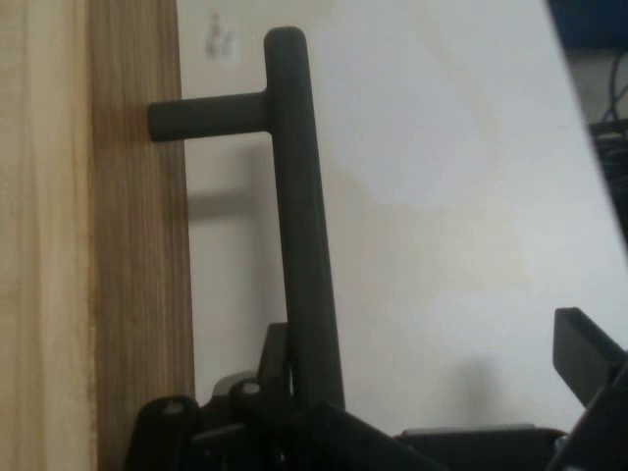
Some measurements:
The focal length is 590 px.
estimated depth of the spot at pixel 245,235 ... 0.26 metres.
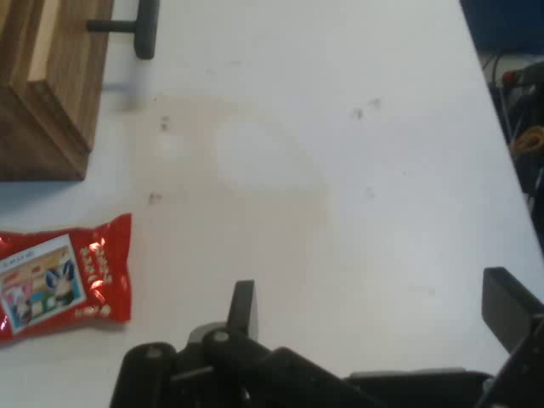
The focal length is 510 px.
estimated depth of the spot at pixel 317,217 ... 0.43 metres.
